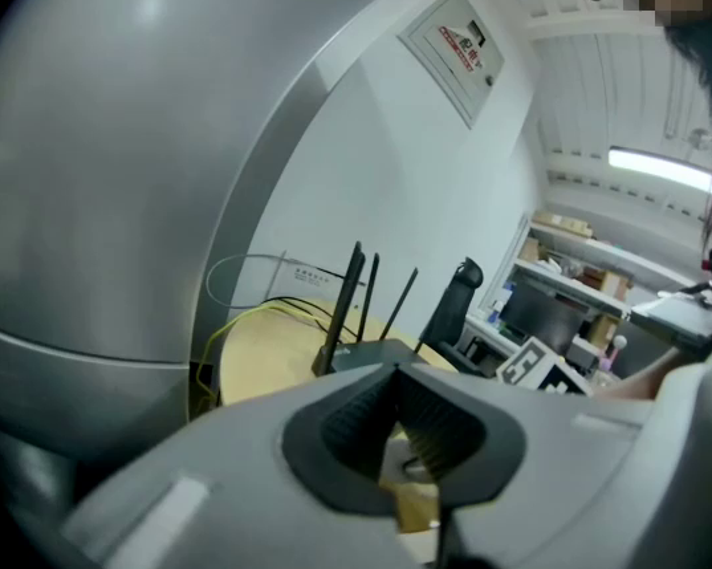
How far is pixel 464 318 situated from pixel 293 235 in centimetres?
123.5

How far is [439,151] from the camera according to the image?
0.589 meters

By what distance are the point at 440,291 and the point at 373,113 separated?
80.7cm

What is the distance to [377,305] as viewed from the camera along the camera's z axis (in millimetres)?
786

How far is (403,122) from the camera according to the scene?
495mm

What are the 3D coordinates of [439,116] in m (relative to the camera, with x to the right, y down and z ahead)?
(0.277, -0.591, 0.521)

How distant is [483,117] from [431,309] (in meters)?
0.947

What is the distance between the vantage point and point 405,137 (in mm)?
521

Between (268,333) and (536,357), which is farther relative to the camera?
(268,333)

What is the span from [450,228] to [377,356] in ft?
2.181

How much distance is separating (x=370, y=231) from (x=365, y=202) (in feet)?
0.317

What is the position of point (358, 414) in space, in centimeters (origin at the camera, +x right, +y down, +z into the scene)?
(0.0, 5.6, 7.9)

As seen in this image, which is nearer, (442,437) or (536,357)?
(442,437)

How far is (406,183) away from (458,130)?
0.334 meters

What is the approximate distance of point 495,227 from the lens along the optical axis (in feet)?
4.136

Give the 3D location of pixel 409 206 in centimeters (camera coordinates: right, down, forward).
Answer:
(18.1, -27.3, 64.4)

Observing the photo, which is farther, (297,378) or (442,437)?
(297,378)

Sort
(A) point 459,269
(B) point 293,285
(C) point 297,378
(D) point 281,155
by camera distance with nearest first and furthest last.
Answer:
(C) point 297,378, (D) point 281,155, (B) point 293,285, (A) point 459,269

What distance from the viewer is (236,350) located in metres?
0.278

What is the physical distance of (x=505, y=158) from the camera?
2.435 ft

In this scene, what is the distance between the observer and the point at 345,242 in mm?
609

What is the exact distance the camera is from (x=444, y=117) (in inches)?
20.88

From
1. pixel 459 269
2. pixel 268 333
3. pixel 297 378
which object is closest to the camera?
pixel 297 378
